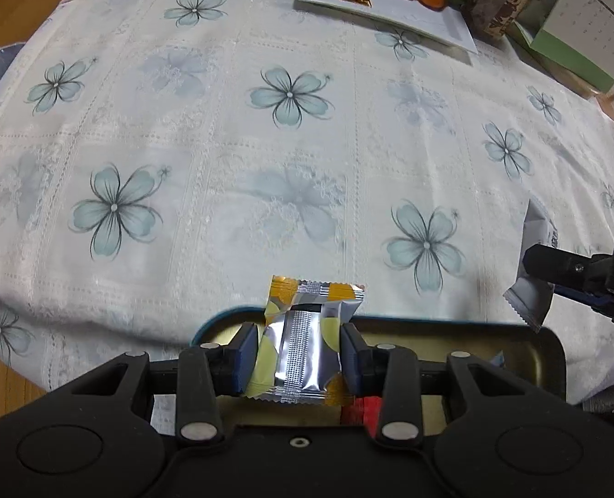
distance camera to the red packet at <364, 413>: 0.213 m
sensor-to-open tin at <545, 365> distance: 0.253 m
the grey packet at <531, 294> depth value: 0.172 m
point-to-point distance the open tin at <545, 365>–the red packet at <364, 413>: 0.191 m
distance the spot at <15, 157> to the grey packet at <531, 294>: 0.433 m
the spot at <252, 83> distance to camera: 0.298 m
